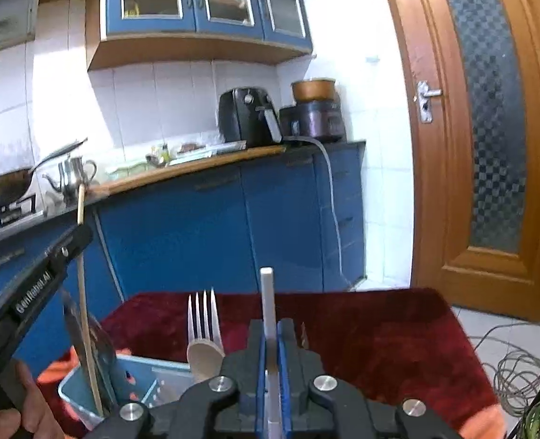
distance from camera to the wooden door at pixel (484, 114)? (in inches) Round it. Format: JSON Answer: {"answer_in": 35}
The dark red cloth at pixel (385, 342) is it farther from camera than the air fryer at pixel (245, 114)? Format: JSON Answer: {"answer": false}
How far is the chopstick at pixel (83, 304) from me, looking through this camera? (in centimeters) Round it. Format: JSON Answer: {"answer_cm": 19}
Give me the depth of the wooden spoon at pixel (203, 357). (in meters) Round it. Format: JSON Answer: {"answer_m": 0.16}
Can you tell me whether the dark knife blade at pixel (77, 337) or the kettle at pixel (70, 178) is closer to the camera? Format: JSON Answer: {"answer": "dark knife blade"}
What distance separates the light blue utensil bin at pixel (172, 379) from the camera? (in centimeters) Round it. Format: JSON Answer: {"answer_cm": 18}
